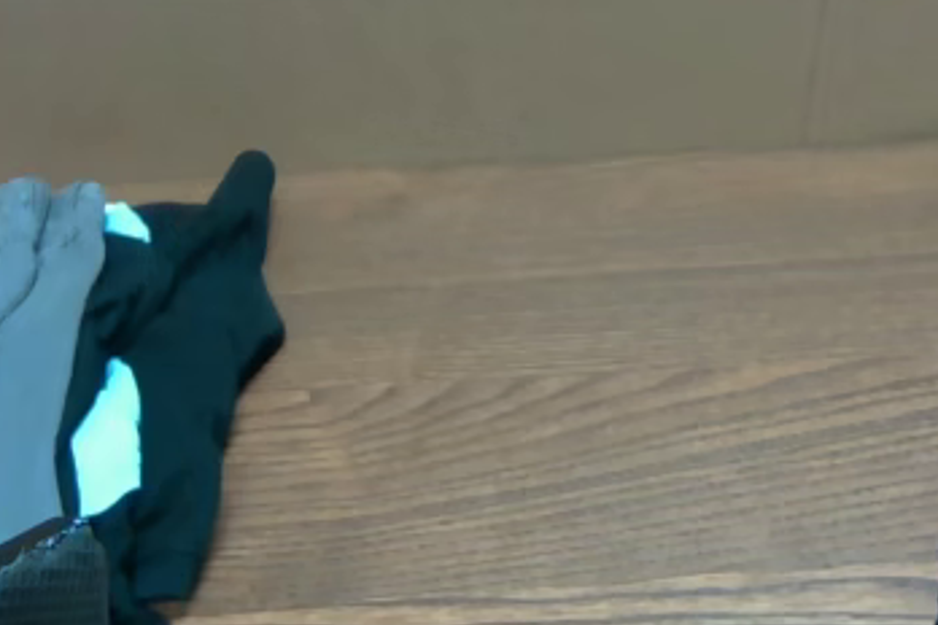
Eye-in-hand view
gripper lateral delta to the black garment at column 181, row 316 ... left 161 millimetres
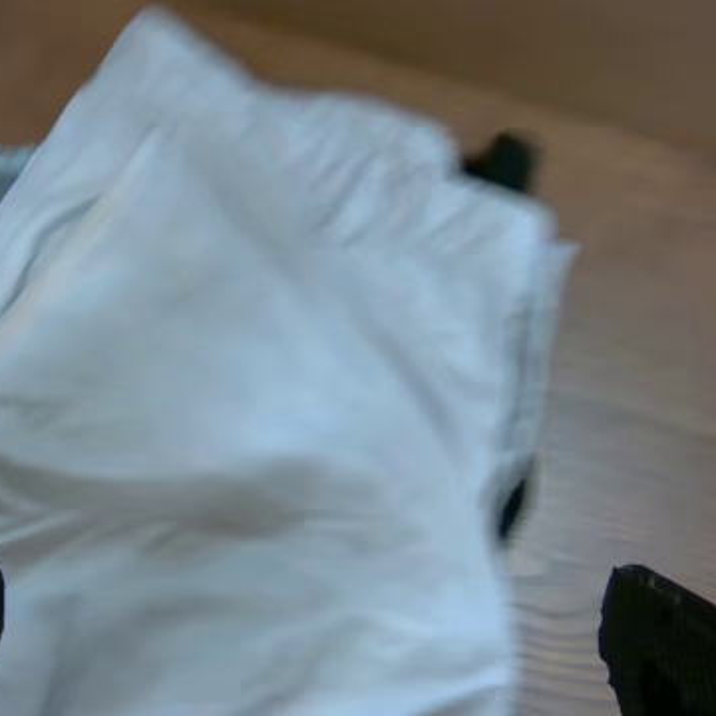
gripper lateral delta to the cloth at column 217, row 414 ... left 37 millimetres
